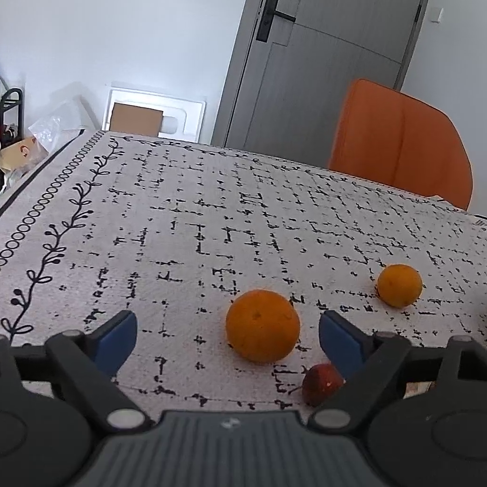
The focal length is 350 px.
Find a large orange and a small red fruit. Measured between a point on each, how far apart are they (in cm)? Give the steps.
Large orange: pixel (261, 321), depth ≈ 18.4 cm
Small red fruit: pixel (323, 380), depth ≈ 16.9 cm
Offset across the image ≈ 4.5 cm
Depth offset = 18.4 − 16.9 = 1.5 cm
Distance = √(offset across the image² + depth offset²) = √(4.5² + 1.5²) = 4.7 cm
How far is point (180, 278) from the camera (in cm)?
23.6
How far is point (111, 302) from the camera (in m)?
0.202
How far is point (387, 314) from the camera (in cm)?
25.8
